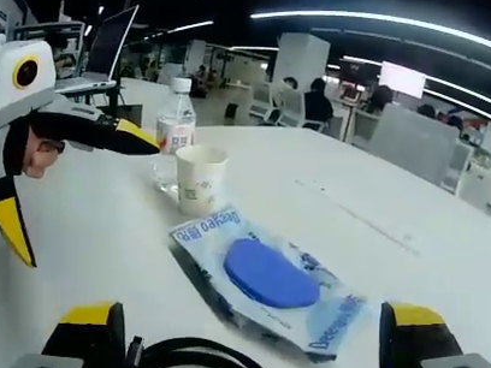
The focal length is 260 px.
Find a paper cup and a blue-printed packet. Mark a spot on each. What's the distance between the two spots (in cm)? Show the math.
Paper cup: at (200, 179), depth ≈ 31.6 cm
Blue-printed packet: at (272, 279), depth ≈ 24.0 cm
Difference in the image plane ≈ 13.1 cm
Depth difference = 31.6 - 24.0 = 7.6 cm
Total distance = √(difference in the image plane² + depth difference²) = √(13.1² + 7.6²) = 15.1 cm
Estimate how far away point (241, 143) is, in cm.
73.0
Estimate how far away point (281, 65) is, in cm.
479.0
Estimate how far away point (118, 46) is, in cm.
57.9
